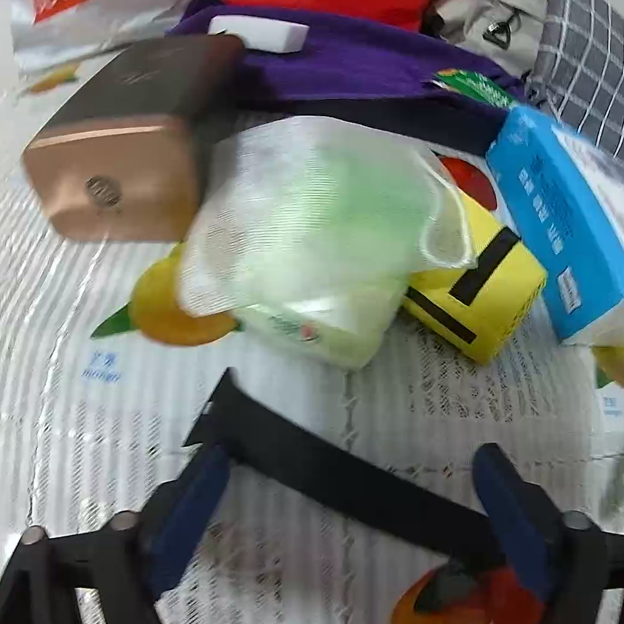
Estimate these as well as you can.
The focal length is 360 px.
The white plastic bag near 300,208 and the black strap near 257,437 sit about 82mm from each other.
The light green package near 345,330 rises 30mm from the table.
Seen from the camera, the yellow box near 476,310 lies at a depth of 145mm.
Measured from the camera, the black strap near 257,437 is 121mm away.
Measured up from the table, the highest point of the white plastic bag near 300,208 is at 47mm.
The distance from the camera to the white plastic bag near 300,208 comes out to 121mm.
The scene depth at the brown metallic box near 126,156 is 100mm.
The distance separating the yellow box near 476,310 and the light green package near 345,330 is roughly 61mm.
